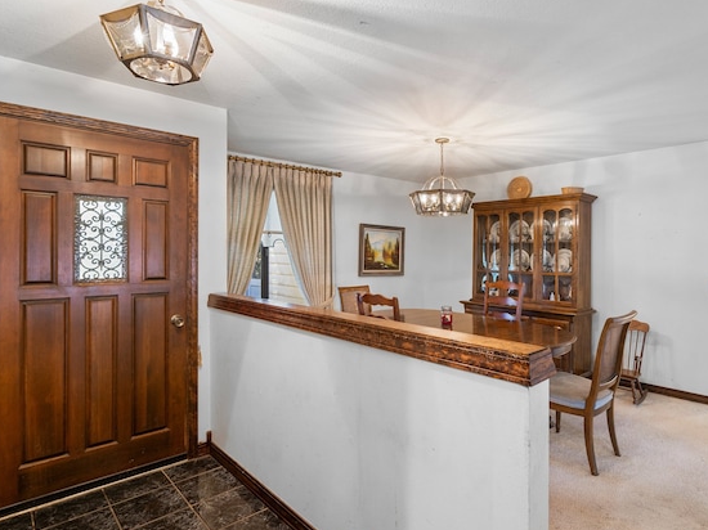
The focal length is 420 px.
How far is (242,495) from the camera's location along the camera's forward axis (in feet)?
7.76

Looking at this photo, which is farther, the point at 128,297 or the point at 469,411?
the point at 128,297

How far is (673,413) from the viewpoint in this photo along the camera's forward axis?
3598mm

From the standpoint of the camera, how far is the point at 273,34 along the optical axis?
195cm

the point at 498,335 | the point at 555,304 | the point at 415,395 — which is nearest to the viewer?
the point at 415,395

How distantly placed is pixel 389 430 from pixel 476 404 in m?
0.43

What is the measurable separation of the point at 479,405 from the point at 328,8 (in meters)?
1.65

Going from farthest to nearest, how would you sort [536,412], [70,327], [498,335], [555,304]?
[555,304]
[498,335]
[70,327]
[536,412]

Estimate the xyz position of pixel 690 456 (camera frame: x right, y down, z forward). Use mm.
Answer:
(2270, 1288, 2840)

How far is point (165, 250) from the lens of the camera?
2657 mm

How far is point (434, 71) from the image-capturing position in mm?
2334

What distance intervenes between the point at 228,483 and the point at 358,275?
3033mm

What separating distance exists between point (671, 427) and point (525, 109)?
107 inches

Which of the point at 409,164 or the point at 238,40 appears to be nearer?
the point at 238,40

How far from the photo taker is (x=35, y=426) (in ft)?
7.40

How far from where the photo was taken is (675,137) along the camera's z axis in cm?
360

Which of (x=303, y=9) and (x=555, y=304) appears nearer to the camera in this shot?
(x=303, y=9)

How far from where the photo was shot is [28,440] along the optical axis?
7.35ft

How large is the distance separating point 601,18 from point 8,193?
2956 millimetres

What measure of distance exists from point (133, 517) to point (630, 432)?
133 inches

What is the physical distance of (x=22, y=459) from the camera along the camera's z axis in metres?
2.22

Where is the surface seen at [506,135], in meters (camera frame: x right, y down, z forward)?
(1.30, -1.10, 3.54)

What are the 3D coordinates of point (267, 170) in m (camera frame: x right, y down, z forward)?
(-0.89, -0.97, 4.29)
